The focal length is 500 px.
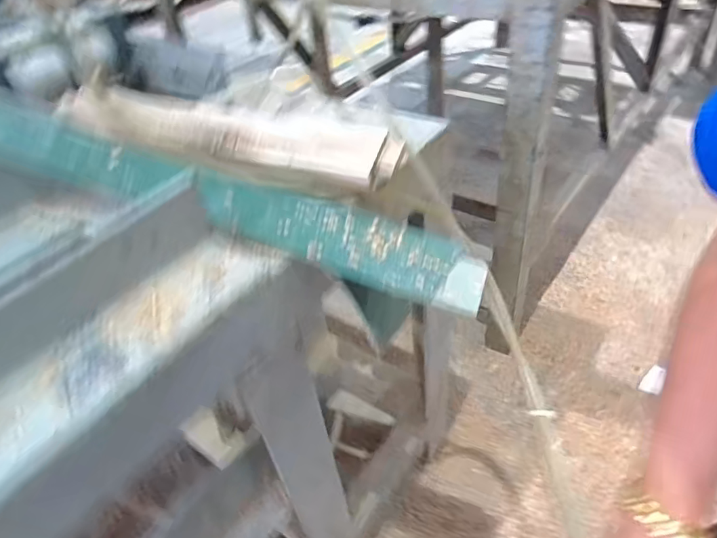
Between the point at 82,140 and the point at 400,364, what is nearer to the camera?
the point at 82,140

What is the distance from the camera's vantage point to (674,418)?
1.109ft

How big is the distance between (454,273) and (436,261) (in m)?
0.019

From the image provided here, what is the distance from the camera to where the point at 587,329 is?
123.5 cm

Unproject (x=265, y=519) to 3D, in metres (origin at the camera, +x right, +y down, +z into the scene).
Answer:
(-0.111, 0.297, 0.599)

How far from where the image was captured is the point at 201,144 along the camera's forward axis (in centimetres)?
52.5

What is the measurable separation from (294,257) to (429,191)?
0.573 ft

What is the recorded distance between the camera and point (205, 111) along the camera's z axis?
54.6 cm

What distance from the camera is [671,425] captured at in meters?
0.339

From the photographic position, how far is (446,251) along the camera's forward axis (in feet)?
1.486

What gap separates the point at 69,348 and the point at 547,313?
114.2cm

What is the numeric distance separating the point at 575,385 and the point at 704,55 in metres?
1.875

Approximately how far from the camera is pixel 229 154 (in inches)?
20.08

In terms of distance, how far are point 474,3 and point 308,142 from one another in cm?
42.7

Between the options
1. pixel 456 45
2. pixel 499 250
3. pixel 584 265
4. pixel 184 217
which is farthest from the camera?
pixel 456 45

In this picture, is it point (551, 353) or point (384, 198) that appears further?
point (551, 353)

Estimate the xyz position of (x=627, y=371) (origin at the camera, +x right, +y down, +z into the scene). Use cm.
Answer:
(60.7, 23.2, 113.9)

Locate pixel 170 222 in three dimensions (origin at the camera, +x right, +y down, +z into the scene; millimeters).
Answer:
(-164, -40, 439)

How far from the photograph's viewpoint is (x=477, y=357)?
120.7cm

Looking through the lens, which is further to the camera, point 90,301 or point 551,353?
point 551,353

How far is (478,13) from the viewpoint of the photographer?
758 millimetres

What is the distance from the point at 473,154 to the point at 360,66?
1.995ft

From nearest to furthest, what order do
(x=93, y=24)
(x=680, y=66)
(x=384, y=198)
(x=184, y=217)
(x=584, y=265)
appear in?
(x=184, y=217), (x=384, y=198), (x=93, y=24), (x=584, y=265), (x=680, y=66)
